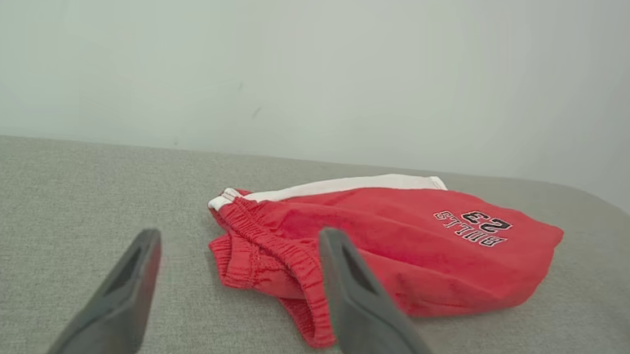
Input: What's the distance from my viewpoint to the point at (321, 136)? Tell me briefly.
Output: Around 67.7 cm.
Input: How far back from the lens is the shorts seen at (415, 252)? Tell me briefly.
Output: The shorts seen at (415, 252) sits about 29.1 cm away.
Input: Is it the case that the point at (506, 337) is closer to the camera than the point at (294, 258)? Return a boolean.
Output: False
